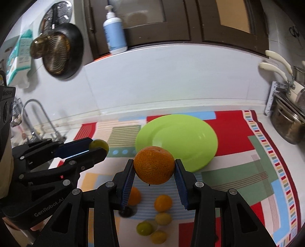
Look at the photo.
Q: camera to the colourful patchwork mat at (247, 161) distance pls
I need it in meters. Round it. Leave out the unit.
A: 0.22
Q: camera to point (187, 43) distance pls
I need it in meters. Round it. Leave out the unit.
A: 0.29
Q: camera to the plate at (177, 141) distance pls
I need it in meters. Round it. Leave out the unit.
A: 0.31
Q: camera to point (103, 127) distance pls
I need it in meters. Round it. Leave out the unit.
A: 0.41
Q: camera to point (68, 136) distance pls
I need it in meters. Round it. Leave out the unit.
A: 0.42
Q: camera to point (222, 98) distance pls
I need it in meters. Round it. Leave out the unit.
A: 0.36
